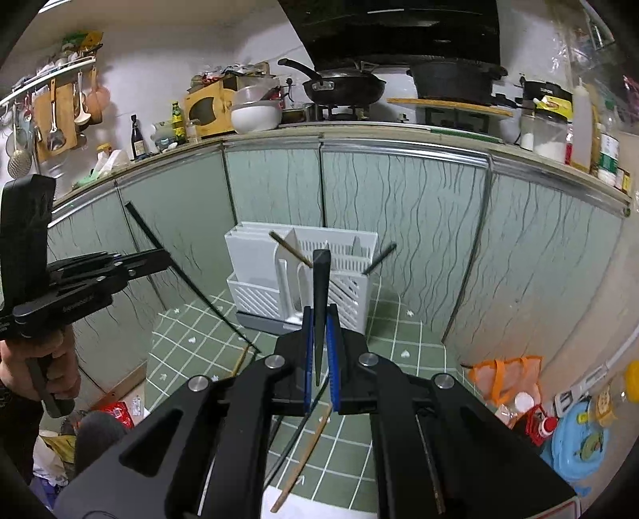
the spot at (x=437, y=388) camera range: 2.5 inches.
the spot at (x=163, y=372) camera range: 13.8 inches.
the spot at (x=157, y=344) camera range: 15.9 inches.
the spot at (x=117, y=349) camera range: 24.6 inches.
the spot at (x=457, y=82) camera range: 19.9 inches.
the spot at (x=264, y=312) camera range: 16.4 inches.
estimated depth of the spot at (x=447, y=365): 13.5 inches.
